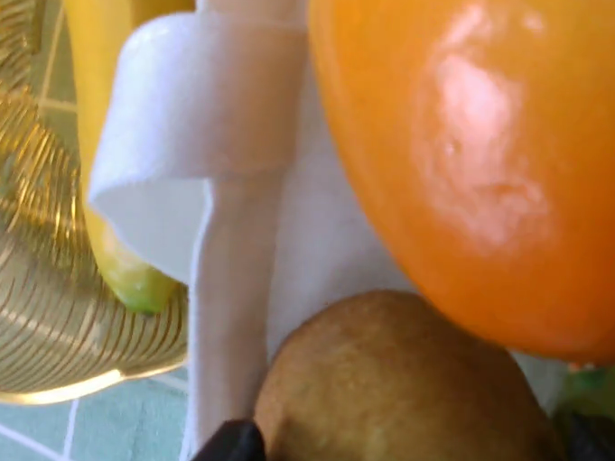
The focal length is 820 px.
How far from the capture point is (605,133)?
68 mm

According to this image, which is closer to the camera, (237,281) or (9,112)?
(237,281)

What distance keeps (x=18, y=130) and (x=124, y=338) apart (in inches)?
3.41

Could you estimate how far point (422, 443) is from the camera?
0.302 feet

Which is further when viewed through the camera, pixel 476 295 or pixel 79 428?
pixel 79 428

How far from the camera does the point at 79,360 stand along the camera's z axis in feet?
0.777

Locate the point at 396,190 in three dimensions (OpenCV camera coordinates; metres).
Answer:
(0.009, -0.004, 0.084)

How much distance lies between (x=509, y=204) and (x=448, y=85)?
0.48 inches

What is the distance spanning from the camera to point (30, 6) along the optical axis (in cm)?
28.0

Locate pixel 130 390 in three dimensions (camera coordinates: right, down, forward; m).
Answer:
(-0.054, 0.049, 0.256)

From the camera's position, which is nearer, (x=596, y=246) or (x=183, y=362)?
(x=596, y=246)

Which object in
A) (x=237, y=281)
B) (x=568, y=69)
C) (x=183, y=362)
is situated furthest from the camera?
(x=183, y=362)

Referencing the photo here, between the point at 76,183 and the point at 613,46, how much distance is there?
21.8cm

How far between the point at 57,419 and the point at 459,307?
213 millimetres

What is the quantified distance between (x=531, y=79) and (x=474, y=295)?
0.077 feet

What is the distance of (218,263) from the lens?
0.372 ft

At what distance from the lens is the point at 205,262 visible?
11.2 centimetres

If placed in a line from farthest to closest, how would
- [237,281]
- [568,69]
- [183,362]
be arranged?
[183,362], [237,281], [568,69]

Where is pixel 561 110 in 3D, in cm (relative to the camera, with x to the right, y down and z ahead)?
(2.1, -1.0, 6.8)

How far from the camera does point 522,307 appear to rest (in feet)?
0.257

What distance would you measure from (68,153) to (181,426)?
93 millimetres

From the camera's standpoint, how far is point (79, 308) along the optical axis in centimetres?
25.2

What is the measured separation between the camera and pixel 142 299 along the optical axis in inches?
8.60
